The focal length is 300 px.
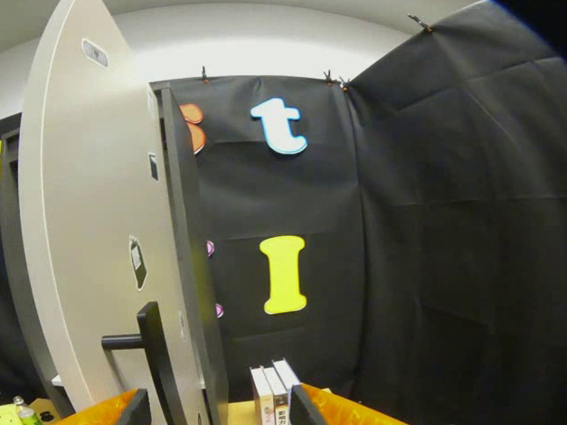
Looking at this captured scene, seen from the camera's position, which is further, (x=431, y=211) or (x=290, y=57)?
(x=290, y=57)

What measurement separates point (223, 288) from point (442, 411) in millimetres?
896

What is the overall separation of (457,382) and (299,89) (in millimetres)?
1276

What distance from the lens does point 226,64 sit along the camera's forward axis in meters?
1.073

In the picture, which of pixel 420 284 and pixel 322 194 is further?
pixel 322 194

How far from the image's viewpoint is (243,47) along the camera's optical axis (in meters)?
1.102

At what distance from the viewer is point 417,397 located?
2.381ft

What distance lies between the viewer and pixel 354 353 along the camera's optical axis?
101.2cm

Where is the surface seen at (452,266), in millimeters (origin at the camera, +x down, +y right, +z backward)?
(142, 489, -734)

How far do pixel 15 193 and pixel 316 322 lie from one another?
1.028 m

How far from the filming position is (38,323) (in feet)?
1.304

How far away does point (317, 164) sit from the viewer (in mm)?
1074

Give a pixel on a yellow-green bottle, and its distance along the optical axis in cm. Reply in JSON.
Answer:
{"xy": [28, 416], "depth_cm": 34.8}

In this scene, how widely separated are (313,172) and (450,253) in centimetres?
56.3

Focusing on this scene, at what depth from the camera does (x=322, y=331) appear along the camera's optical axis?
1.003 m

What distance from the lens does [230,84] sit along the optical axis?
3.449 ft

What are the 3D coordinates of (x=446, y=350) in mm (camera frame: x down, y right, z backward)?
(420, 515, -697)

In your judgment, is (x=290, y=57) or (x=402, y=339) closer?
(x=402, y=339)
